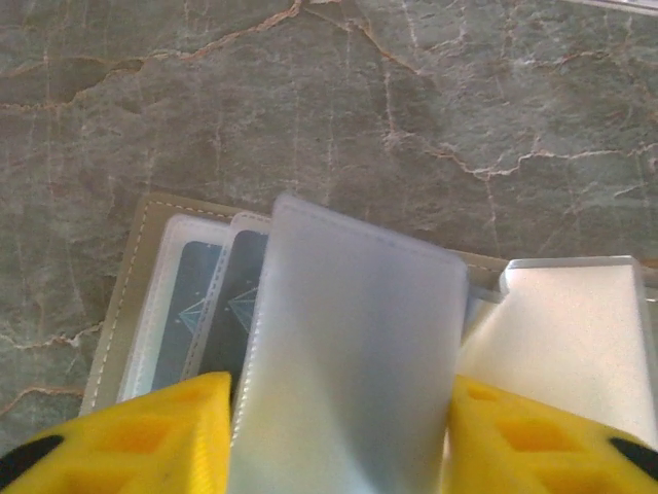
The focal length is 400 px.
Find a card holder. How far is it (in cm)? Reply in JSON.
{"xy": [345, 385], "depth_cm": 9.1}
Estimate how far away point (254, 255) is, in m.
0.107
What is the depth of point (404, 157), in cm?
10.8
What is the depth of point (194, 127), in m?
0.121
